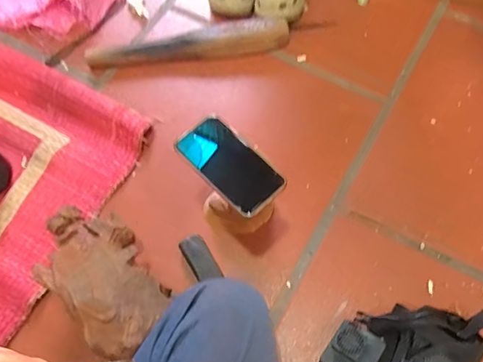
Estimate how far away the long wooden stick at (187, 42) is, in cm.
80.9
